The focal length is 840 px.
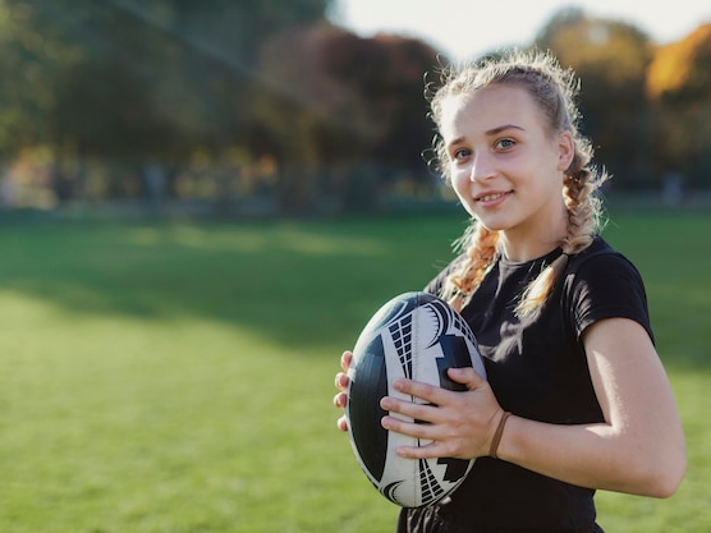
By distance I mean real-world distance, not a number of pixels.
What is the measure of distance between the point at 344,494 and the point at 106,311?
25.8ft

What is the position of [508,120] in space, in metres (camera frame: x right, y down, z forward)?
(0.38, -0.36, 2.08)

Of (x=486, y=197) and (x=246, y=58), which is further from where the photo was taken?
(x=246, y=58)

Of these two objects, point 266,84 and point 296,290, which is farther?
point 266,84

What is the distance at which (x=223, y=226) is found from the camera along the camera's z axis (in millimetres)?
32087

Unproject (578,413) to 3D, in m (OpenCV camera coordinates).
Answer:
(0.56, 0.37, 2.08)

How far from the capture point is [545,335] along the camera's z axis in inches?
80.1

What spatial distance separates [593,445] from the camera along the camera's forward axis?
180 cm

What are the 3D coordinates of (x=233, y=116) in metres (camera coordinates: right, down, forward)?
(-5.65, -6.92, 38.84)

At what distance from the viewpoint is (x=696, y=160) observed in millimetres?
50314

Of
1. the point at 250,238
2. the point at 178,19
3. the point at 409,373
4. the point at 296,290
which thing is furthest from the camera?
the point at 178,19

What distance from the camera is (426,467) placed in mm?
2133

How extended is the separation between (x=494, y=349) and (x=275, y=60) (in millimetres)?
37589

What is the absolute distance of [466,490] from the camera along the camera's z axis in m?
2.26

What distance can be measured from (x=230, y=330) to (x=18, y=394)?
3.16m

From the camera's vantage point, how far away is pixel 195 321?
1062cm

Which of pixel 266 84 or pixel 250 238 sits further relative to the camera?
pixel 266 84

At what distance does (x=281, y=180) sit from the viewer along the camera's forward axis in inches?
1642

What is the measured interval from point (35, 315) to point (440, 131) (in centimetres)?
1030

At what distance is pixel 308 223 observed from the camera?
33.4 m

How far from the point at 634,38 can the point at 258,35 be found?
81.8 feet

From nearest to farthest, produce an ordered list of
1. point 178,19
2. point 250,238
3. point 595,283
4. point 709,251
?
1. point 595,283
2. point 709,251
3. point 250,238
4. point 178,19

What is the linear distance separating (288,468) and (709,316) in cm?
693
